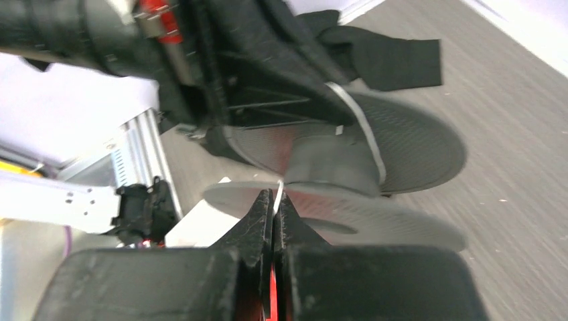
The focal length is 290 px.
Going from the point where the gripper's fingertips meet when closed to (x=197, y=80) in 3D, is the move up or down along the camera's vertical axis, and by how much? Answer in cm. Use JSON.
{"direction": "up", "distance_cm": 5.6}

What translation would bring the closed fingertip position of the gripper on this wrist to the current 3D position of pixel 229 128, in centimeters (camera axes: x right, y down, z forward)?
(-2.9, -4.0, 3.3)

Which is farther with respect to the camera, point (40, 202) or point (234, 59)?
point (40, 202)

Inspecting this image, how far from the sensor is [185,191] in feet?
1.973

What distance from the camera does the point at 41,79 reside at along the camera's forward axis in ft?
1.836

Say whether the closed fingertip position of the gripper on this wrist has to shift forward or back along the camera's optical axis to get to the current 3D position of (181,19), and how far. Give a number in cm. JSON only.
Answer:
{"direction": "back", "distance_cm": 4.9}

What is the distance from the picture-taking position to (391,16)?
61.7 cm

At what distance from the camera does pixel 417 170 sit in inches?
8.86

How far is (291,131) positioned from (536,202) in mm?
424

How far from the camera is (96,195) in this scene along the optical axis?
0.419 metres

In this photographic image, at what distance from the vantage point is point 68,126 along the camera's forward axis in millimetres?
665

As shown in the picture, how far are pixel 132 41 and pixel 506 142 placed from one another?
1.766 ft

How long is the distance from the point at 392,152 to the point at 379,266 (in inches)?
7.53

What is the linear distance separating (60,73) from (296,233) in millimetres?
677

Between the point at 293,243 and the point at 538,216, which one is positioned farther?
the point at 538,216

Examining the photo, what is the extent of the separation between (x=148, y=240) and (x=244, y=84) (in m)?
0.437

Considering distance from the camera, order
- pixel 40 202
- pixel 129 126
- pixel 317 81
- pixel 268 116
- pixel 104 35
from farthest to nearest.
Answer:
1. pixel 129 126
2. pixel 40 202
3. pixel 268 116
4. pixel 317 81
5. pixel 104 35

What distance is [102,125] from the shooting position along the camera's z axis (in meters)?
0.704

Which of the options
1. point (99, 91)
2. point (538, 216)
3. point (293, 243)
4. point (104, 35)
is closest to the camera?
point (293, 243)

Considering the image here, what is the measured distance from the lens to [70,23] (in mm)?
125

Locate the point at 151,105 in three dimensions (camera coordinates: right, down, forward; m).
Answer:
(-0.322, -0.146, 0.721)

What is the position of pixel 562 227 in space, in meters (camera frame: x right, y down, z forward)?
(0.389, 0.088, 0.395)

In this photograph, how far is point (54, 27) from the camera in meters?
0.128

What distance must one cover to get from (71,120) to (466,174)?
2.654 feet

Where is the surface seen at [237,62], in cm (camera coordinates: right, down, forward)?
(-2.1, -4.9, 13.8)

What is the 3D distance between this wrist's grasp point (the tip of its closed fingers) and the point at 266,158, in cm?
10.7
